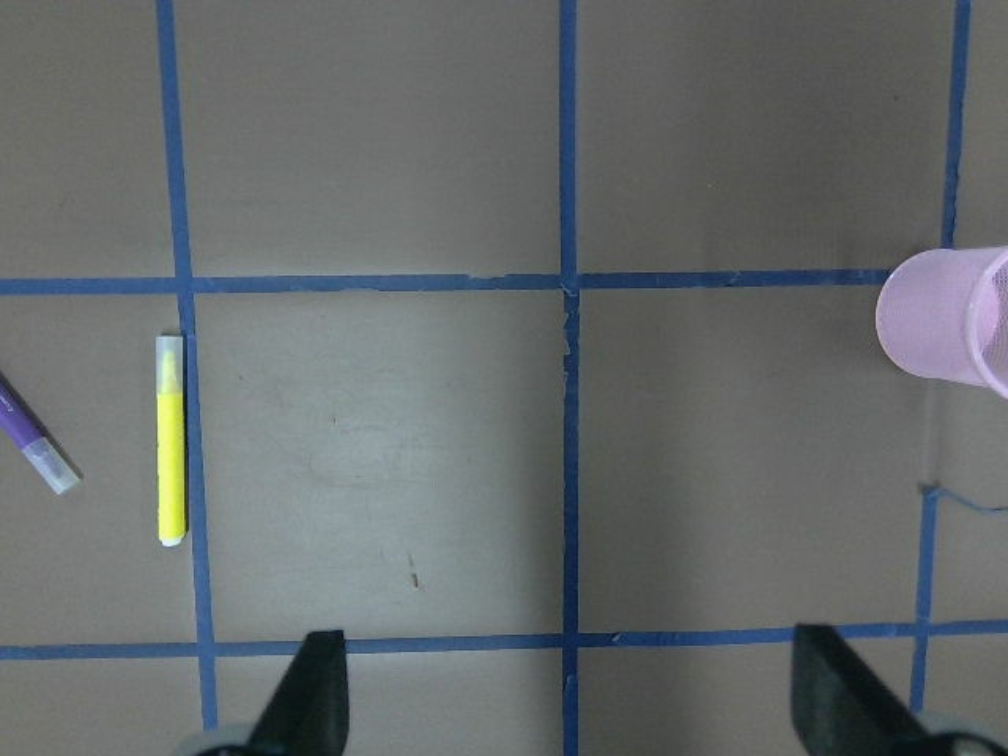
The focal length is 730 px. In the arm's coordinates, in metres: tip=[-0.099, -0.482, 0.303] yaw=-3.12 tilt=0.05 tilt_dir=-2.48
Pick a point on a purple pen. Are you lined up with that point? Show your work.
Purple pen: at (37, 448)
Spot straight below the gripper: (511, 430)
Gap right in the picture ≈ -0.296 m
Gap up in the picture ≈ -0.003 m
Picture right, in the arm's axes = (cos(yaw), sin(yaw)) = (cos(-3.12), sin(-3.12)) = (-1.000, -0.022)
Picture up, in the arm's axes = (-sin(yaw), cos(yaw)) = (0.022, -1.000)
Move = gap right × picture right + gap up × picture up = -0.296 × (-1.000, -0.022) + (-0.003) × (0.022, -1.000) = (0.296, 0.010) m
Goal = tip + move = (-0.099, -0.482) + (0.296, 0.010) = (0.197, -0.472) m
Length of the move = √(0.296² + 0.010²) = 0.296 m
Lined up (within 0.02 m)? 0.296 ≥ 0.02, so no
